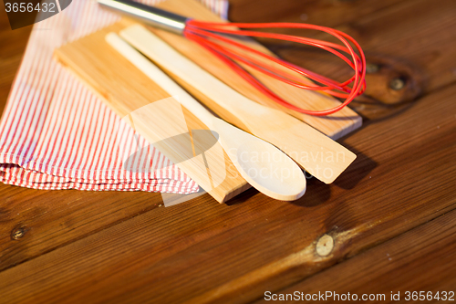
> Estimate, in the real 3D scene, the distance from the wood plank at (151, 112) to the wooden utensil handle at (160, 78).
Around 5 centimeters
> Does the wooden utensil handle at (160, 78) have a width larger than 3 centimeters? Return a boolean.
False
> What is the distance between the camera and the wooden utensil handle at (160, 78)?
Around 66 centimeters
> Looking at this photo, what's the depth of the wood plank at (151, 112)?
Around 63 centimeters
